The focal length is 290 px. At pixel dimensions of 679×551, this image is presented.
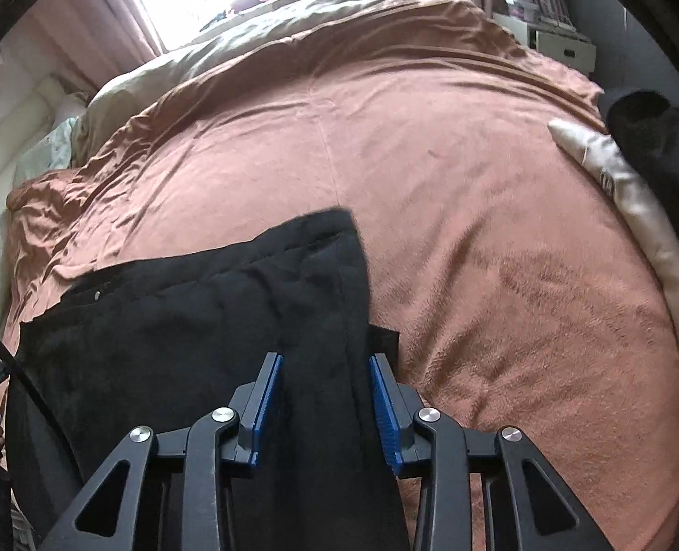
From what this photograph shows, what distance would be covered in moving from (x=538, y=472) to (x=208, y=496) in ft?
0.267

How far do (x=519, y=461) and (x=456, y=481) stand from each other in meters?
0.021

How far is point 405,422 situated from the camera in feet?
0.250

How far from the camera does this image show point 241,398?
8.7cm

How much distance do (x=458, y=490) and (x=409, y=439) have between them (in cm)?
2.4

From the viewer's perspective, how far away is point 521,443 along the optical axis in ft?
0.201

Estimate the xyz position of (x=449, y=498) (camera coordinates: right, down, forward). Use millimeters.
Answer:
(25, 49, 47)

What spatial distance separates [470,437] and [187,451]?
7.9 cm

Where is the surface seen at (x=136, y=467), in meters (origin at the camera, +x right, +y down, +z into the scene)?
(-0.050, 0.048, 0.047)

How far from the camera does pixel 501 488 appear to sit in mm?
51

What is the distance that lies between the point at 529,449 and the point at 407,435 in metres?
0.038

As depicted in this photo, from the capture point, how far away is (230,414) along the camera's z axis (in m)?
0.074

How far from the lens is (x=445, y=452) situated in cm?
6.2

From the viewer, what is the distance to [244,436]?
69mm

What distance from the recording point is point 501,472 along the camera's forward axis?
0.055m

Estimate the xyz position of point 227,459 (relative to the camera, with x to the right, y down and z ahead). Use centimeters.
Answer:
(-2.9, 4.8, 6.1)

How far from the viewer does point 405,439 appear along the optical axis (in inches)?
2.79
